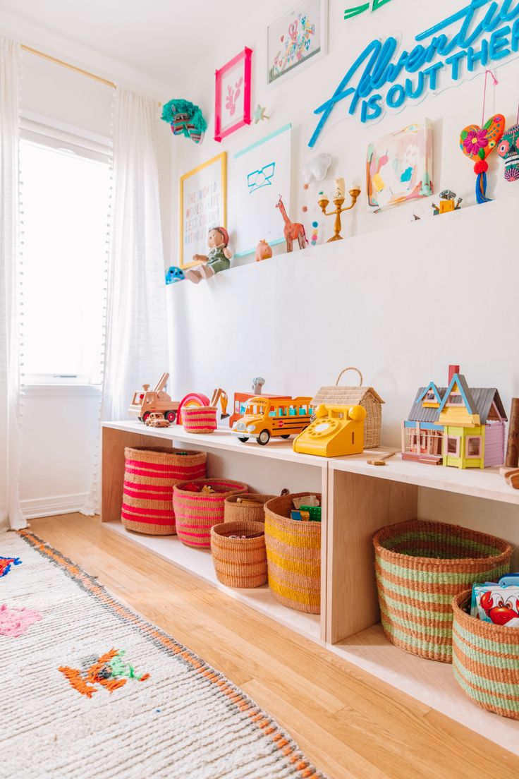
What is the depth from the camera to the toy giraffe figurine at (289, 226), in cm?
205.1
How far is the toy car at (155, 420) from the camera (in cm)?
218.8
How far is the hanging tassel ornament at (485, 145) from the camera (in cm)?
146.2
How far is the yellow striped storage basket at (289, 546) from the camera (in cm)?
147.0
